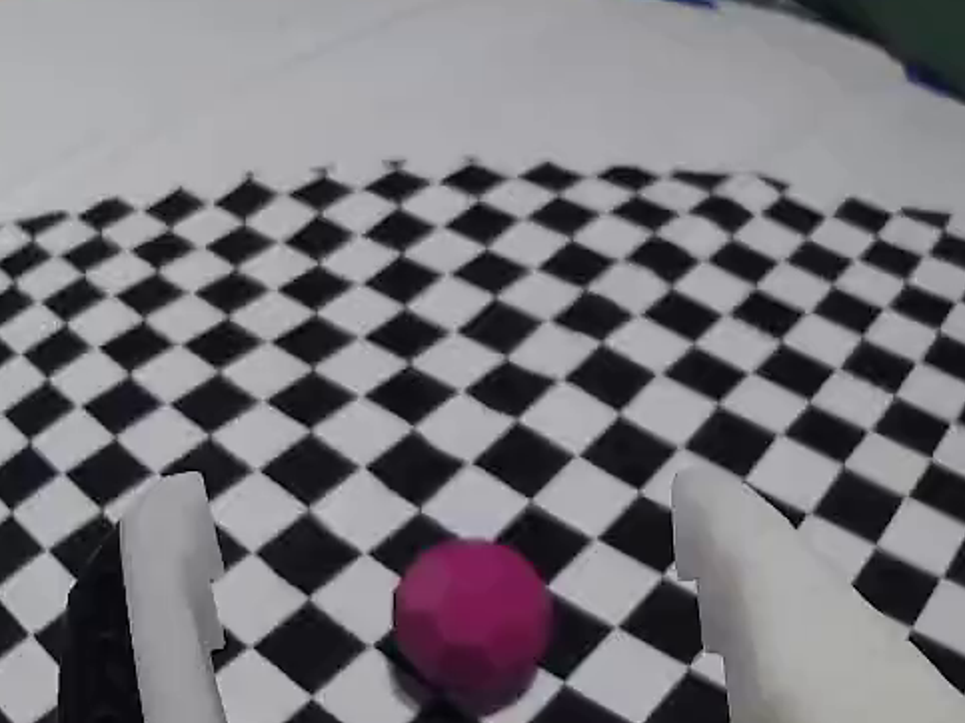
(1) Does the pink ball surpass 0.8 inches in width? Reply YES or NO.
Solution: YES
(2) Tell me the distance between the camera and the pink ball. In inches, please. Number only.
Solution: 8.3
